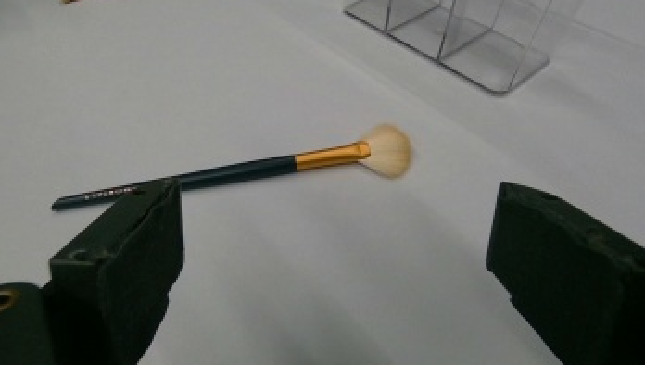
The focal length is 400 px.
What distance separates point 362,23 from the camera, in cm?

27.2 centimetres

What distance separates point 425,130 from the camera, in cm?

20.7 centimetres

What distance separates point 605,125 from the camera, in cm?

21.4 centimetres

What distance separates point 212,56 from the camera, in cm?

24.7 centimetres

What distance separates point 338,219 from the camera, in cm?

17.3 centimetres

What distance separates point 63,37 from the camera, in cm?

26.2 centimetres

